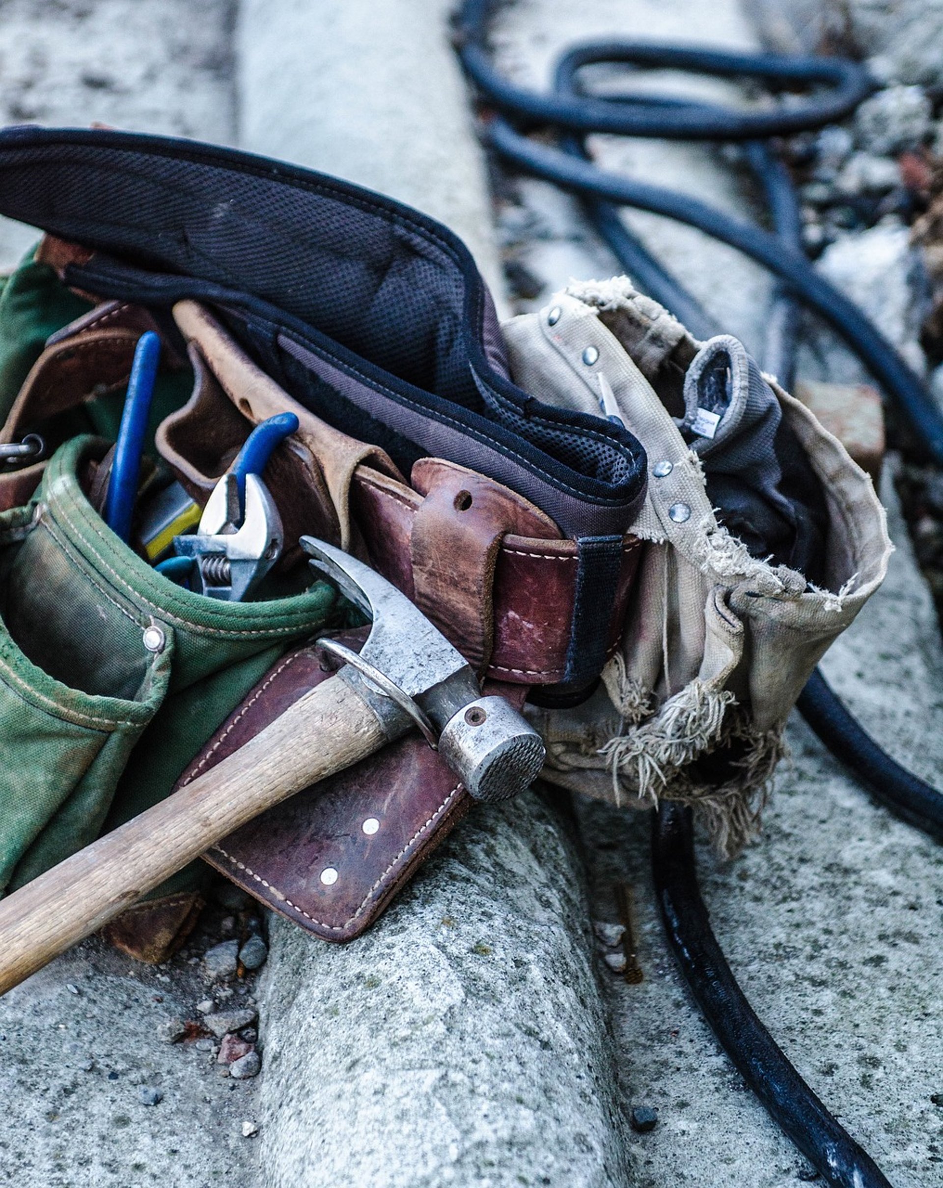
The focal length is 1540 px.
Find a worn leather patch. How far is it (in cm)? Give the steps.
Location: (334, 815)
Endpoints: (279, 663), (372, 922)
Size in pixels = √((372 - 279)² + (922 - 663)²) = 275 px
Physical size ≈ 10.7 cm
Distance from the camera = focal length × physical size / size in pixels = 1540 × 10.7 / 275 = 59.9 cm
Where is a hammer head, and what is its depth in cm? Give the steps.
Location: (436, 683)
Endpoints: (308, 536), (524, 788)
Size in pixels = √((524 - 308)² + (788 - 536)²) = 332 px
Physical size ≈ 12.7 cm
Distance from the camera = focal length × physical size / size in pixels = 1540 × 12.7 / 332 = 58.9 cm
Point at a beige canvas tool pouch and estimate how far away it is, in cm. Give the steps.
Location: (694, 576)
Endpoints: (623, 277), (736, 847)
Size in pixels = √((736 - 623)² + (847 - 277)²) = 581 px
Physical size ≈ 23.8 cm
Distance from the camera = focal length × physical size / size in pixels = 1540 × 23.8 / 581 = 63.1 cm
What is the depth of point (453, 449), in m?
0.623
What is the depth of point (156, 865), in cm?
56.3
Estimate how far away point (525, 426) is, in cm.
62.0
